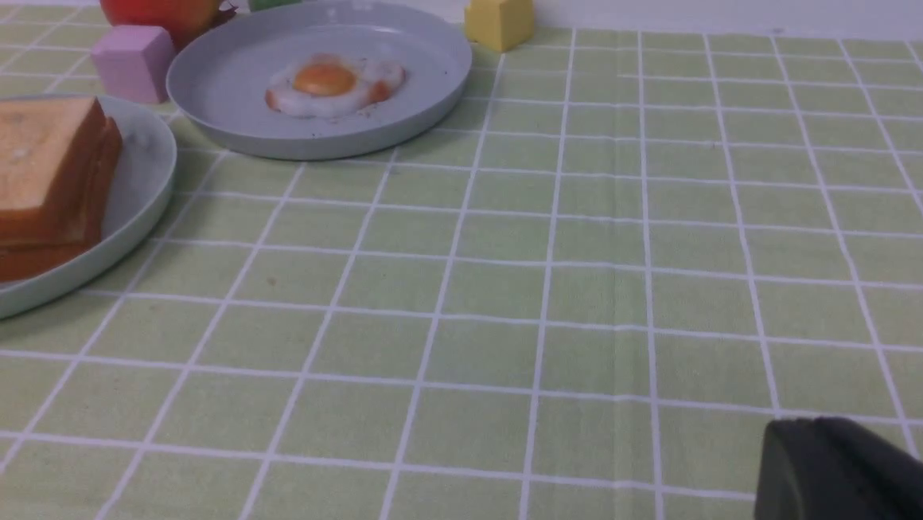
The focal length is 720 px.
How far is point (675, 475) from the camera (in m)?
0.27
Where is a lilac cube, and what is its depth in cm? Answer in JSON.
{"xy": [135, 52], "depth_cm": 43.7}
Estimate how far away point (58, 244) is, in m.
0.33
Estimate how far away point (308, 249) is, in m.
0.36
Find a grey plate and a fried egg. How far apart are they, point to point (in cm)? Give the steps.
Grey plate: pixel (223, 68), depth ≈ 48.0 cm
Fried egg: pixel (326, 86), depth ≈ 45.5 cm
Gap across the image ≈ 7.7 cm
Depth gap = 48.0 - 45.5 = 2.5 cm
Straight-line distance = √(gap across the image² + depth gap²) = √(7.7² + 2.5²) = 8.1 cm
